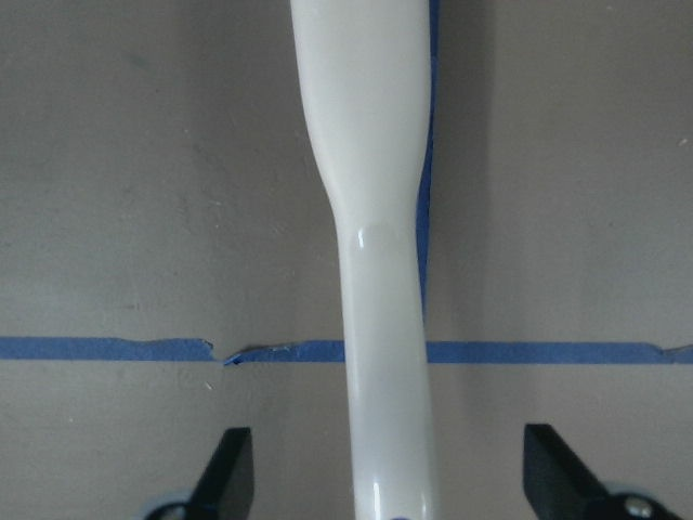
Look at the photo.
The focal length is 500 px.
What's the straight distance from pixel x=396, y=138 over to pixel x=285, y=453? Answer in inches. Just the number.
5.9
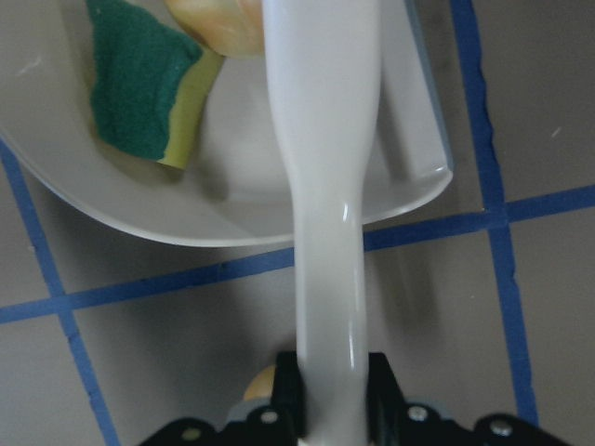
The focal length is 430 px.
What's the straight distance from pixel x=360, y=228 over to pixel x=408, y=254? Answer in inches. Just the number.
3.2
